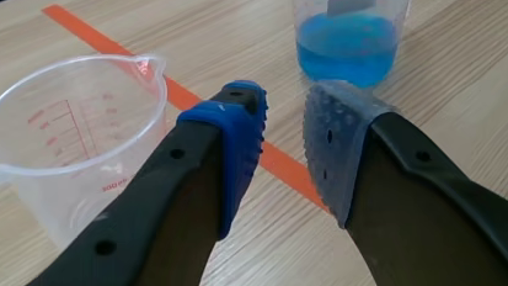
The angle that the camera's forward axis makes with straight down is 49°.
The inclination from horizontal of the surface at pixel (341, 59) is 90°.
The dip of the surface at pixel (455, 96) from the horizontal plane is 0°.
